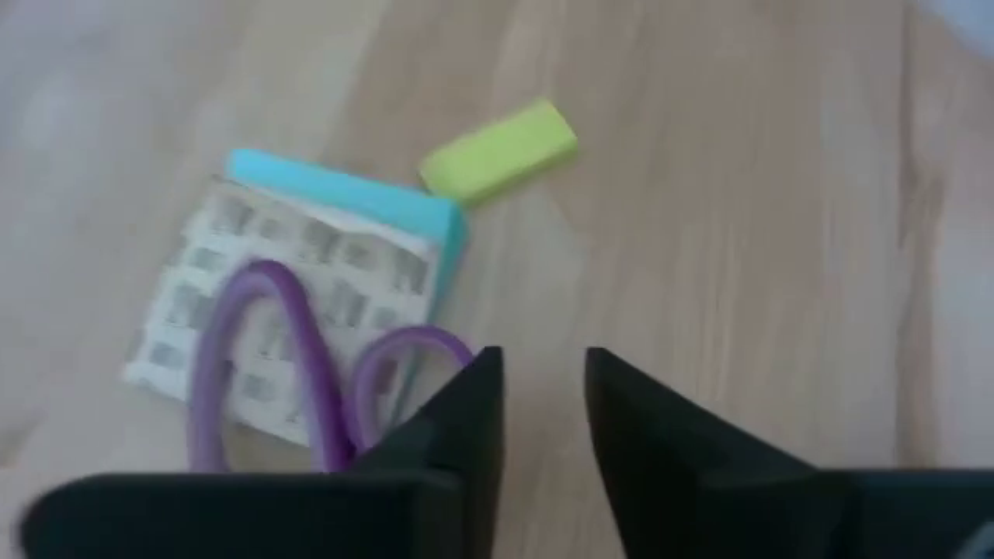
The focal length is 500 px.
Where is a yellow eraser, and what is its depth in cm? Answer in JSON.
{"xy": [516, 146], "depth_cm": 16.2}
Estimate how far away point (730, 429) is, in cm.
6.9
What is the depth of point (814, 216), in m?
0.16
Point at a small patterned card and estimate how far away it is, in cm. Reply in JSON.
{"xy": [364, 266], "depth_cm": 14.2}
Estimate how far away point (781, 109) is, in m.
0.17
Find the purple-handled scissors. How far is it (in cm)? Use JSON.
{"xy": [344, 427], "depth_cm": 12.9}
